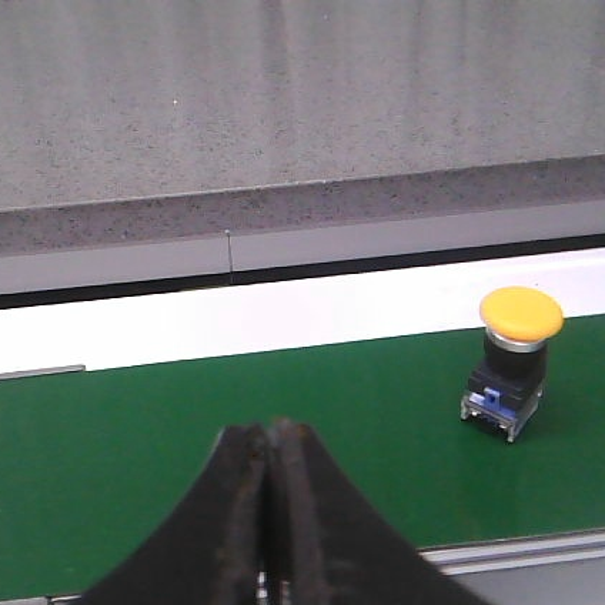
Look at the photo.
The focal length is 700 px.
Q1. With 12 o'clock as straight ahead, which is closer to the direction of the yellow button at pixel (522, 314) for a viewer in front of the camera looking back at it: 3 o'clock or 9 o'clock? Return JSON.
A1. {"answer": "9 o'clock"}

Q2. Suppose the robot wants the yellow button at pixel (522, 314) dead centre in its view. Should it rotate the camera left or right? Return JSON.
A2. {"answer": "right"}

